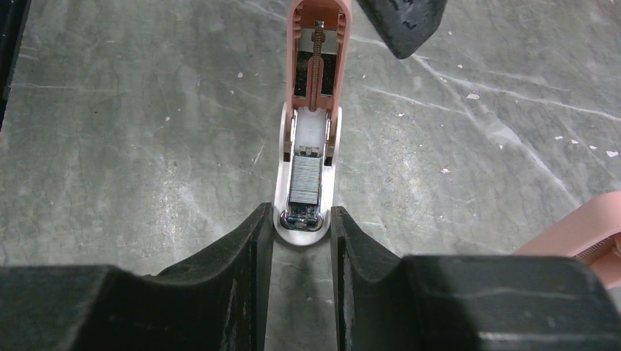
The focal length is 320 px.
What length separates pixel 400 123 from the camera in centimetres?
17.1

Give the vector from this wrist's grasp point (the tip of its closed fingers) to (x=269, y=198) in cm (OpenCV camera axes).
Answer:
(-1.7, -0.7, 0.7)

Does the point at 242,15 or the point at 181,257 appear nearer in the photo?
the point at 181,257

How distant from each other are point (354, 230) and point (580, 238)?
7.4 cm

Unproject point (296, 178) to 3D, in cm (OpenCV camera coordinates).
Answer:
(-0.9, 0.2, 14.2)

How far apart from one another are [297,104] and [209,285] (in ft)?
0.299

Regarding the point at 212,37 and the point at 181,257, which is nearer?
the point at 181,257

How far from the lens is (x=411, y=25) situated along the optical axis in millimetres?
70

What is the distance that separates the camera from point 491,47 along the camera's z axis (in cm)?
18.8

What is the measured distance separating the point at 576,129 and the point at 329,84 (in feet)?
0.491

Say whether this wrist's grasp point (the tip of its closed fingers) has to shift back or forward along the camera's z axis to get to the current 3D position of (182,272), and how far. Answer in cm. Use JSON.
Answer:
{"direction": "back", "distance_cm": 7.6}

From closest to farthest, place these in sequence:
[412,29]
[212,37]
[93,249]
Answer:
[412,29] → [93,249] → [212,37]

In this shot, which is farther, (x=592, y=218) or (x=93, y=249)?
(x=93, y=249)

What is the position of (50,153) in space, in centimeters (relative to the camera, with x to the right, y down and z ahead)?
(-13.2, -1.0, 15.6)

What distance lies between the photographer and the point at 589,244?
100 mm

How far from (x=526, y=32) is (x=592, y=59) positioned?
0.042 meters

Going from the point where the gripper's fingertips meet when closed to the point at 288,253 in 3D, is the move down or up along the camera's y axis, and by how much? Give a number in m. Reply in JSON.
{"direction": "down", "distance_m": 0.019}

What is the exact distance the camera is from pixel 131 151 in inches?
6.24

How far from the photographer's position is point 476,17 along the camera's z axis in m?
0.194

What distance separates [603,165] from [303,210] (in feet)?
0.549

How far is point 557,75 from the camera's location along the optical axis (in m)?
0.186

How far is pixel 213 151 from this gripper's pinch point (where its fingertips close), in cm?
5.6

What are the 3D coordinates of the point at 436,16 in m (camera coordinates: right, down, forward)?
(0.027, -0.036, 0.071)

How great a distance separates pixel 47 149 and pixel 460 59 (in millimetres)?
227

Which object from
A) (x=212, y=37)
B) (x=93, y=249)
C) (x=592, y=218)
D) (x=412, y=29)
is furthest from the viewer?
(x=212, y=37)

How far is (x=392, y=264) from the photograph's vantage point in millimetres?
78

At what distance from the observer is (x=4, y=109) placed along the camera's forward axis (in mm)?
160
